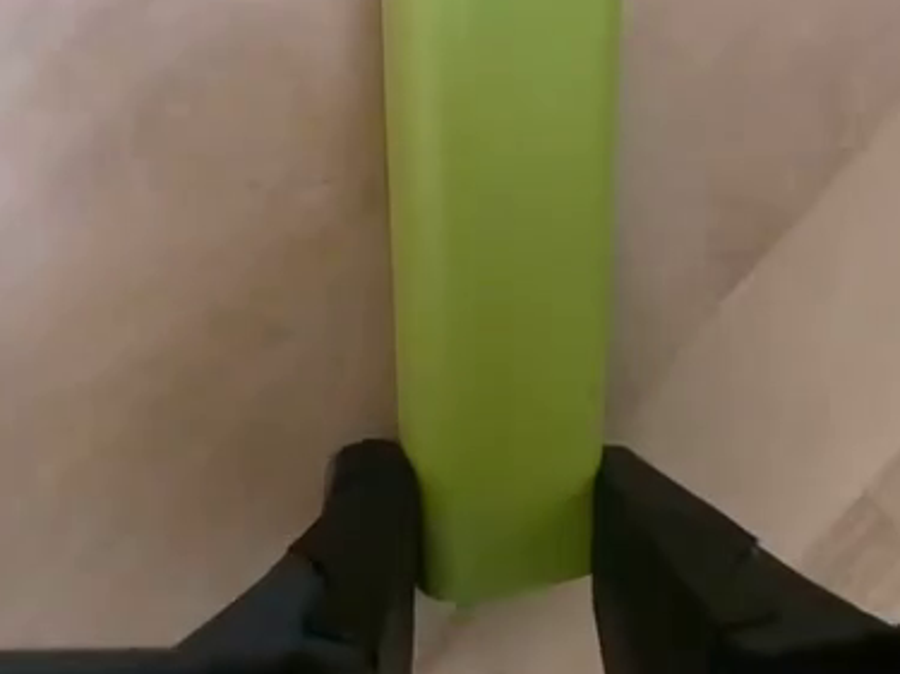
What's the z-distance of the long light-green block at [500, 233] from the camera in inches?
3 inches
